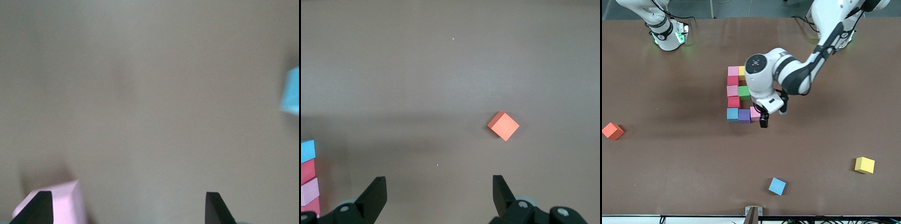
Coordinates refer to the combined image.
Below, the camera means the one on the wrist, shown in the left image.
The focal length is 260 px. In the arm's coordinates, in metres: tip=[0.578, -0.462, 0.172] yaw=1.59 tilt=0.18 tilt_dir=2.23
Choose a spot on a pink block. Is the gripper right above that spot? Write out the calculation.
Pink block: pixel (60, 219)
Going straight down, the gripper lands at: (118, 159)
Gap right in the image: about -0.063 m
Gap up in the image: about -0.049 m
Image right, in the arm's axes = (cos(yaw), sin(yaw)) = (cos(1.59), sin(1.59)) = (-0.019, 1.000)
Image up, in the arm's axes = (-sin(yaw), cos(yaw)) = (-1.000, -0.019)
Move = gap right * image right + gap up * image up = -0.063 * (-0.019, 1.000) + (-0.049) * (-1.000, -0.019) = (0.050, -0.062) m
Target = tip + move = (0.578, -0.462) + (0.050, -0.062) = (0.628, -0.524) m
Length of the move = sqrt(0.050^2 + (-0.062)^2) = 0.080 m
Lined up (within 0.02 m)? 0.080 >= 0.02, so no
